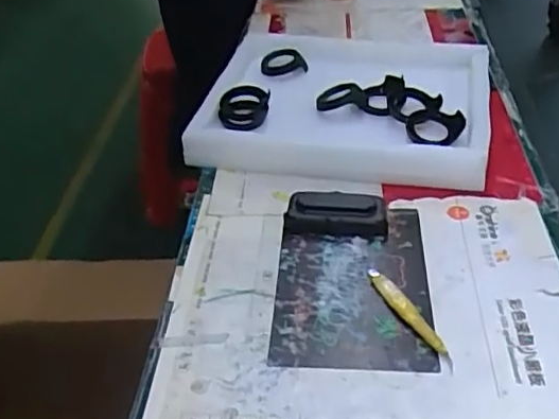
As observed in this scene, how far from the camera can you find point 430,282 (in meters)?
0.603

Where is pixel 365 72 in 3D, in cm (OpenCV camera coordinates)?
(11.7, -18.7, 86.5)

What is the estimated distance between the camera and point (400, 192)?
725 mm

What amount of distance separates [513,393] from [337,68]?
539 millimetres

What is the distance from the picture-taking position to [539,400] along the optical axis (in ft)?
1.654

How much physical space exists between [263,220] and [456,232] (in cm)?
20.6

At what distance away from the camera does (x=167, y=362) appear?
22.08 inches

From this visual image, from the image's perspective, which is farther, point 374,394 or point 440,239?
point 440,239

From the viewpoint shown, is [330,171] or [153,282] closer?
[330,171]

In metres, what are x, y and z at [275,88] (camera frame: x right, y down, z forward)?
(-0.006, -0.168, 0.882)

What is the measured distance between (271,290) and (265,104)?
0.301 meters

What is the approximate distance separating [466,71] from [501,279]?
1.359 ft

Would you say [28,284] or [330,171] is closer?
[330,171]

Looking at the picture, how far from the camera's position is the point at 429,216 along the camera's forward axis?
27.24 inches

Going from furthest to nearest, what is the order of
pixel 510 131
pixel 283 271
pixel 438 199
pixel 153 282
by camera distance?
1. pixel 153 282
2. pixel 510 131
3. pixel 438 199
4. pixel 283 271

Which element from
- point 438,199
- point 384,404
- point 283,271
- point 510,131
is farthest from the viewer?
point 510,131

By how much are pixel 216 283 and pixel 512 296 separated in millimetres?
279

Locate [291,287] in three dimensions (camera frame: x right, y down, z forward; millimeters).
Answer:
(11, 76, 618)

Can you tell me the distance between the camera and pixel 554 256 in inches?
24.41

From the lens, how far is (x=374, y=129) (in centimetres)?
78.8

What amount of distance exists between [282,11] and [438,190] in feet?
2.093

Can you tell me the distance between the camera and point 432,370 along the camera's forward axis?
53.6 centimetres

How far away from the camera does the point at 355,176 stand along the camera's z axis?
736 millimetres
